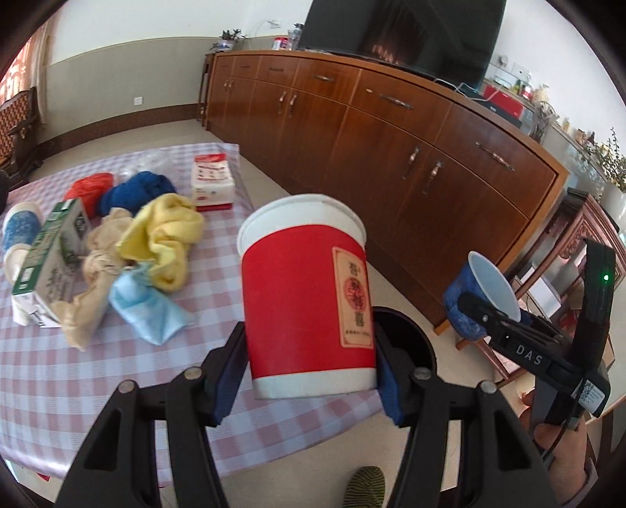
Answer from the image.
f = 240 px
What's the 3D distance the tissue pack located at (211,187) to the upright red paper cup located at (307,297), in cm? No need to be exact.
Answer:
22 cm
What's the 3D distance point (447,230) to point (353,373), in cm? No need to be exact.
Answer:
78 cm
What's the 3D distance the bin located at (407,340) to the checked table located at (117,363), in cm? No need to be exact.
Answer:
58 cm
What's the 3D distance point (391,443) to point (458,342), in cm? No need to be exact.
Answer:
52 cm
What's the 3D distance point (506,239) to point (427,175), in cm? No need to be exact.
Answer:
33 cm
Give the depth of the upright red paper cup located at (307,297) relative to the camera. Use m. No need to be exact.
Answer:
0.09 m
